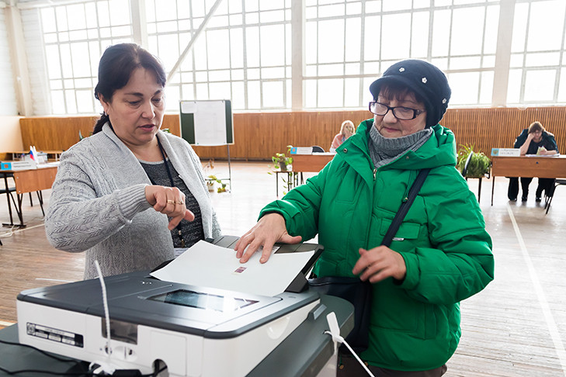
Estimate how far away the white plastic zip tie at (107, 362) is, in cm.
47.0
